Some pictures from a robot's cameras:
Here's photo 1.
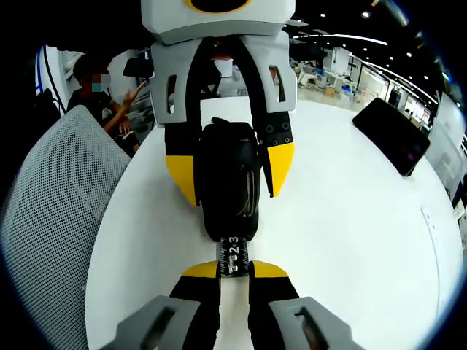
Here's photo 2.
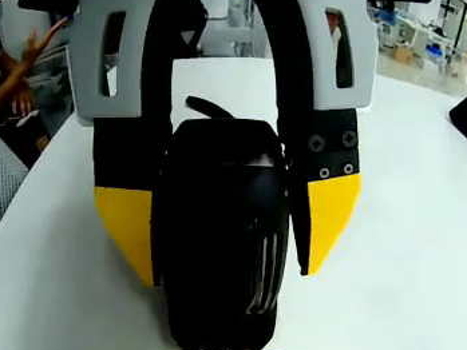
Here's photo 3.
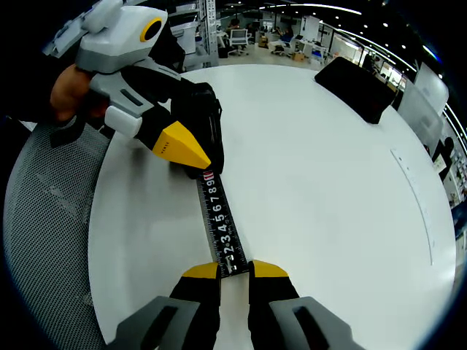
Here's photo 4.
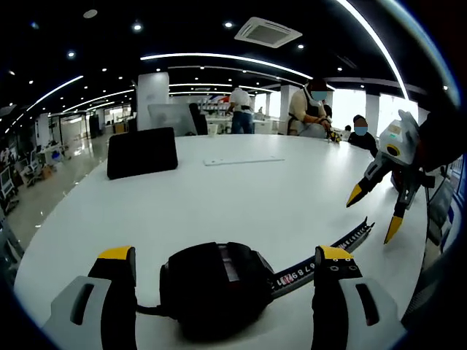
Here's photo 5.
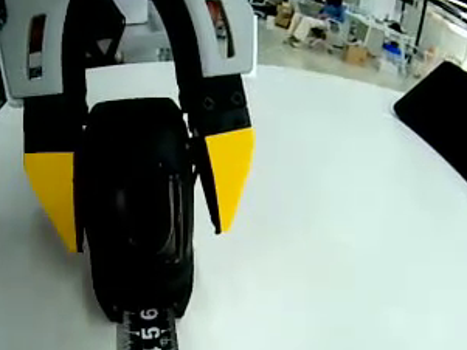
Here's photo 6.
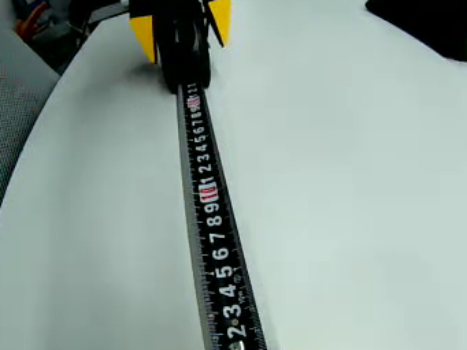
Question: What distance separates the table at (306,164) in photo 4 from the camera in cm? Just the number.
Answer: 54.5

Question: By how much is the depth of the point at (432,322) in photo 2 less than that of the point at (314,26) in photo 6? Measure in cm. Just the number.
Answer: 23.9

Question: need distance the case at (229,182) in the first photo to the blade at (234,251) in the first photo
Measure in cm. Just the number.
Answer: 6.1

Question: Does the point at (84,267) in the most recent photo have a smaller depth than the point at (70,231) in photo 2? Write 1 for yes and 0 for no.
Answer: 1

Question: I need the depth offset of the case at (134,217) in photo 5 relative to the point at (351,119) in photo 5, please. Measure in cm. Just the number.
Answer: -26.2

